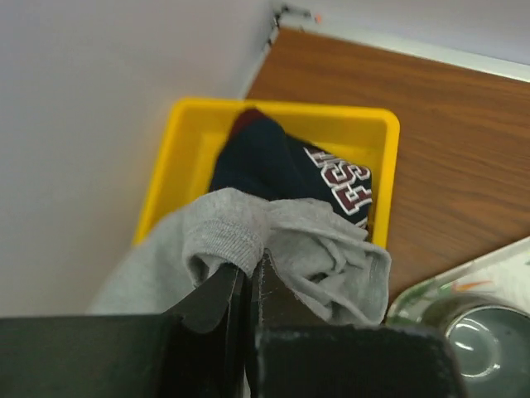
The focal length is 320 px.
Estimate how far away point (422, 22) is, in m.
0.392
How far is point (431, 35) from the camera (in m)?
0.396
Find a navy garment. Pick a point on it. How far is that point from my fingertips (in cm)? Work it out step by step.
Where the fingertips would meet: pixel (252, 255), depth ≈ 14.8 cm
Navy garment: pixel (281, 166), depth ≈ 27.8 cm
Forward = object depth - fingertip depth = 27.8 - 14.8 = 13.0 cm
Right of the fingertips ≈ 1.8 cm
Down from the fingertips ≈ -5.5 cm
Distance = √(forward² + right² + down²) = √(13.0² + 1.8² + (-5.5)²) = 14.2 cm
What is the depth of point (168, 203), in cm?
36.7
